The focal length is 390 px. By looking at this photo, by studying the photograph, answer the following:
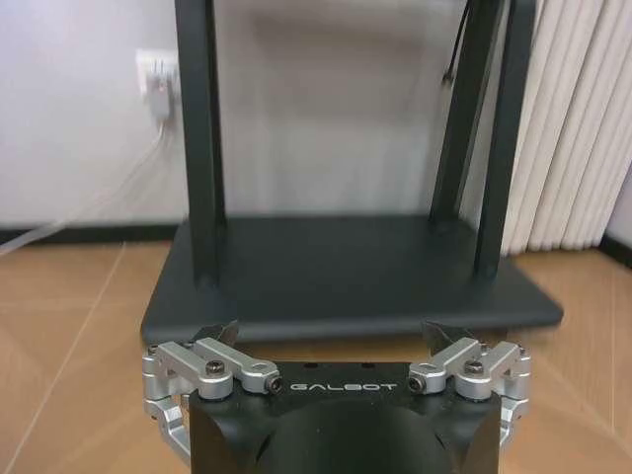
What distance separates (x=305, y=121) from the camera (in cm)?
88.8

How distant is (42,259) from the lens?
34.34 inches

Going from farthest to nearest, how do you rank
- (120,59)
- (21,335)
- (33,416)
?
(120,59) → (21,335) → (33,416)

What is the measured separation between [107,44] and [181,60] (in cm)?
31.6

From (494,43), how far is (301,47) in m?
0.381

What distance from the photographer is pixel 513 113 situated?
25.17 inches

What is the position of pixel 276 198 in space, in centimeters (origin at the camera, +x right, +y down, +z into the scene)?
(-8.8, -10.5, 96.3)

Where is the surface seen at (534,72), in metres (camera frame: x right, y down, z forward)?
(0.440, -0.335, 0.757)

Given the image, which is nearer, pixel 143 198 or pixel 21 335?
pixel 21 335

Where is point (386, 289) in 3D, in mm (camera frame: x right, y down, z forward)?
(132, 87, 687)

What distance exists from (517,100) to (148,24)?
0.697 meters

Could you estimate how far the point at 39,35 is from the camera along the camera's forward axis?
72.7 cm

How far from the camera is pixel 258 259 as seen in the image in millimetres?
758

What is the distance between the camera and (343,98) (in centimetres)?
87.5

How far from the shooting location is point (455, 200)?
878 mm

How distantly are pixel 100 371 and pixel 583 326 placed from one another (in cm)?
88.3

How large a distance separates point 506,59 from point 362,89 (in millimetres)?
329

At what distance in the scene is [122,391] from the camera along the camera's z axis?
574 millimetres

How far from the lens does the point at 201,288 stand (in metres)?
0.666

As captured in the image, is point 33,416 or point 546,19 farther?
point 546,19

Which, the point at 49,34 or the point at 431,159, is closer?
the point at 49,34

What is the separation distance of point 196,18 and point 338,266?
47.3 cm

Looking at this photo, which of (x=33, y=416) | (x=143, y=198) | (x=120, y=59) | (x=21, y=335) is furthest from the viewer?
(x=143, y=198)
